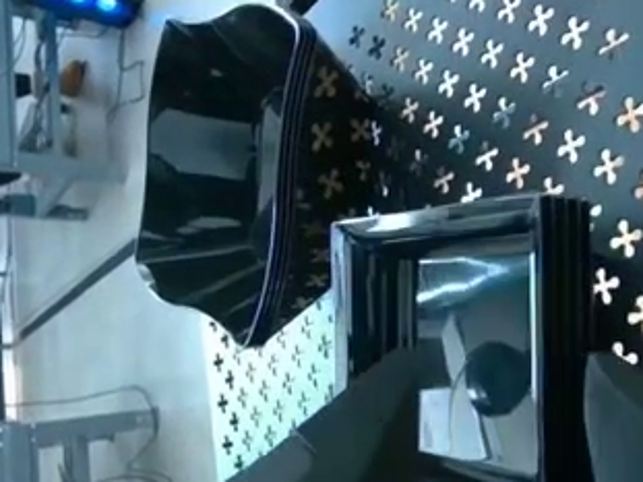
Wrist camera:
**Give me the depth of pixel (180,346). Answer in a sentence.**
It's roughly 102.1 in from the lens.

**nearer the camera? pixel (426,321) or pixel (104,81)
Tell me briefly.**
Pixel (426,321), by the look of it.

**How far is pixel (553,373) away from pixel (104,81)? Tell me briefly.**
About 139.9 in apart.

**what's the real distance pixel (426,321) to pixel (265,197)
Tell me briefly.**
Around 4.0 in, point to point.

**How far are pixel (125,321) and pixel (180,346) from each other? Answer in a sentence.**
It comes to 22.6 in.

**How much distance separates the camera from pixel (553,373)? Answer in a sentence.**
Its depth is about 4.5 in.

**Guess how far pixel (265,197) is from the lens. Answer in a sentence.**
The camera is 9.4 in from pixel (265,197).

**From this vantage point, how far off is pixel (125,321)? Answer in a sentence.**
It's roughly 120.9 in from the lens.

